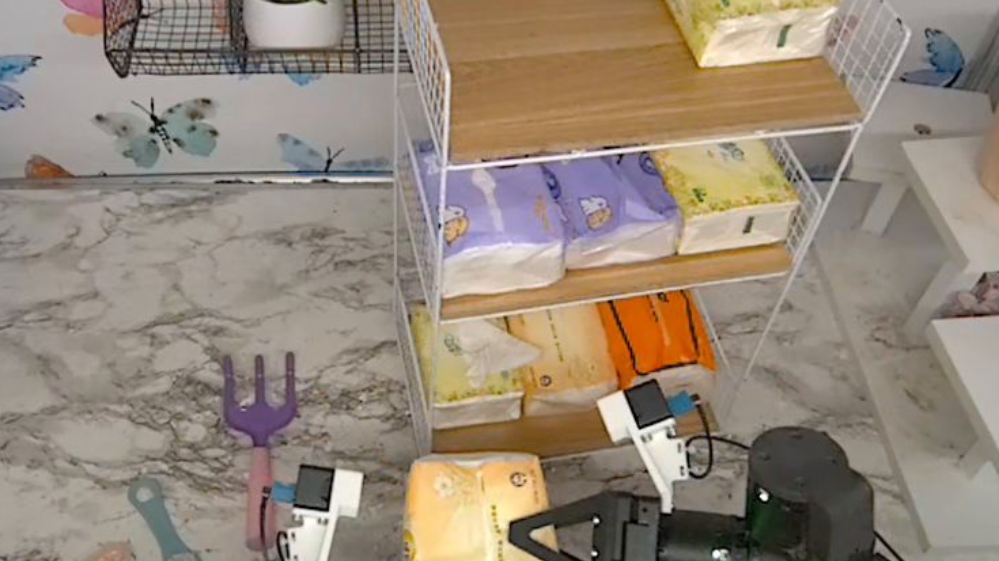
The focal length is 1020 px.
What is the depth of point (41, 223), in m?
1.204
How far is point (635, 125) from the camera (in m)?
0.695
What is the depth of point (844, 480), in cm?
60.4
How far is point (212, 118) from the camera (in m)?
1.213
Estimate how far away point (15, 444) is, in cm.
101.2
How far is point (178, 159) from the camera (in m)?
1.251
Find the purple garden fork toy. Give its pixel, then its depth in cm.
(261, 420), 102.6 cm
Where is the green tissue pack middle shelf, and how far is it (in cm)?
(744, 196), 80.2 cm
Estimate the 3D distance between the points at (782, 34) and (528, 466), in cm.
35.1
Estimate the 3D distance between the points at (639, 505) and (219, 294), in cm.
60.4
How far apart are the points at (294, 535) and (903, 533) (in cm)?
59.9
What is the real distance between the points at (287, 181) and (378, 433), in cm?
39.4
